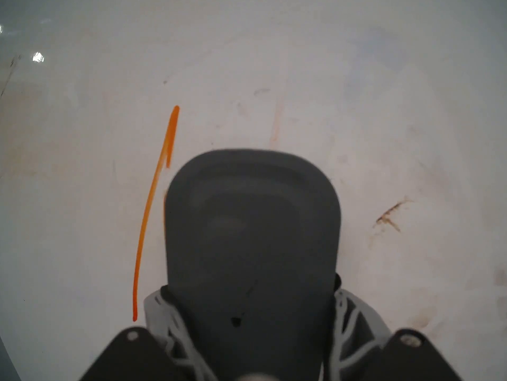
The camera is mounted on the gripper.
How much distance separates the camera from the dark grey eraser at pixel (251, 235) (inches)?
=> 3.4 in from the camera.
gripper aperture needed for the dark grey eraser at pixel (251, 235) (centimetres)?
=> Probably around 6.3 cm.
